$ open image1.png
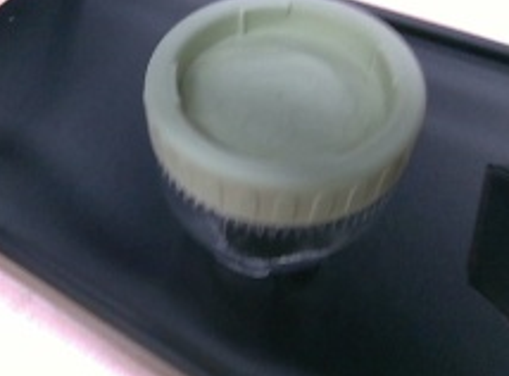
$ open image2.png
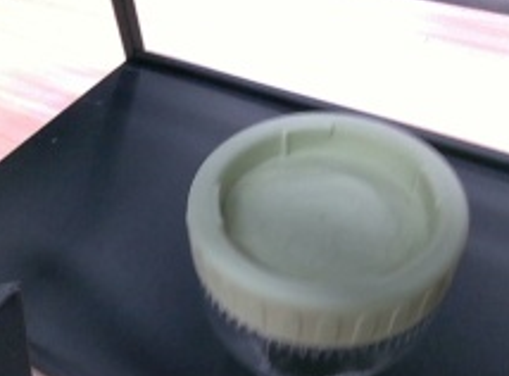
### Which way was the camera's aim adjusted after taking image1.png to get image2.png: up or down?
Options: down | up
up

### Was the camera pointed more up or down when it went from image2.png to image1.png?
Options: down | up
down

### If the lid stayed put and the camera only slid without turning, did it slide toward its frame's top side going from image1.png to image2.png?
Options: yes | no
yes

